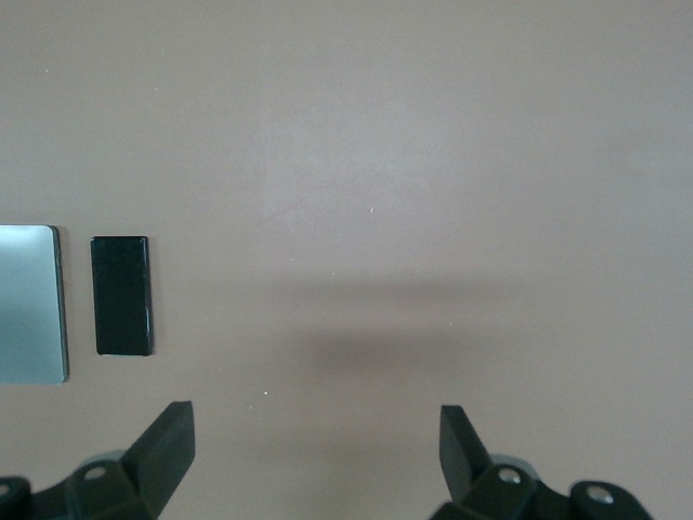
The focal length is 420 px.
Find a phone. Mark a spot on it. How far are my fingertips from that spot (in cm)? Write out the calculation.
Where the fingertips would meet: at (321, 414), depth ≈ 16.4 cm
Phone: at (119, 257), depth ≈ 53.7 cm
Ahead = object depth − fingertip depth = 53.7 − 16.4 = 37.3 cm
Right of the fingertips ≈ -28.5 cm
Down from the fingertips ≈ -6.5 cm
Total distance = √(ahead² + right² + down²) = √(37.3² + (-28.5)² + (-6.5)²) = 47.4 cm
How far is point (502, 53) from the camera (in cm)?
50.3
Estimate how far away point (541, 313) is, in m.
0.533
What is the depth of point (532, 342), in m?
0.537
